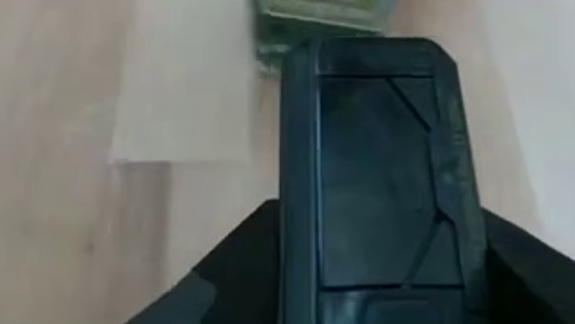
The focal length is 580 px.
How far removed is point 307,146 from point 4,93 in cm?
14.5

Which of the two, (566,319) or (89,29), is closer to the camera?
(566,319)

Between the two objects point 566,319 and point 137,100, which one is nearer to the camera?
point 566,319

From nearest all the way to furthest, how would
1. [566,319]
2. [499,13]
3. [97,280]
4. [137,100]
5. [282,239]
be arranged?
[566,319] → [282,239] → [97,280] → [137,100] → [499,13]

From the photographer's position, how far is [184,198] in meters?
0.18

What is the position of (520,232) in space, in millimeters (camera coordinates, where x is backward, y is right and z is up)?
(-89, 37, -11)

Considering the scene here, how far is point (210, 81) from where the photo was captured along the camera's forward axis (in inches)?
7.84

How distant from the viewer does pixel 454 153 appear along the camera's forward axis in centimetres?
8.8

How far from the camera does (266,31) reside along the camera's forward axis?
176 mm

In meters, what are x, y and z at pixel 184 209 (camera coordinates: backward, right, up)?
(-0.176, -0.030, -0.014)

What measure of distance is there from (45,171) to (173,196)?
40 millimetres

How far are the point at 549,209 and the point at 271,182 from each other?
0.288ft

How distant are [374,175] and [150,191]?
107mm

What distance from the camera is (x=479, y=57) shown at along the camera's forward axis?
20.6cm

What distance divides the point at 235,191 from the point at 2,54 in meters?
0.10

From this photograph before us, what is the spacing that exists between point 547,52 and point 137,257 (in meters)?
0.16

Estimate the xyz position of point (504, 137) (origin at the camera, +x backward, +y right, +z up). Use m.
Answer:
(-0.189, 0.073, 0.008)

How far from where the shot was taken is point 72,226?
0.568ft

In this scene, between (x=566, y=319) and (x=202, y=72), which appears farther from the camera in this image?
(x=202, y=72)

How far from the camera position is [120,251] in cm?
16.9

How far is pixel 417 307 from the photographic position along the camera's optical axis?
77 mm

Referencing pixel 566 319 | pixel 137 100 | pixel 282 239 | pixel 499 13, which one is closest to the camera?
pixel 566 319

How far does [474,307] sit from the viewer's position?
0.255ft
